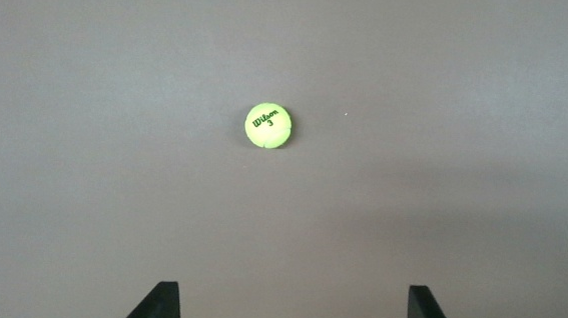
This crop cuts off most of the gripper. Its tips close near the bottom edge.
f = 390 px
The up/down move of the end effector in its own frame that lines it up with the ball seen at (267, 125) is 3.0 in up.
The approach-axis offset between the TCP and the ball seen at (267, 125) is 15.9 in.
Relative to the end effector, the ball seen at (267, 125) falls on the left.
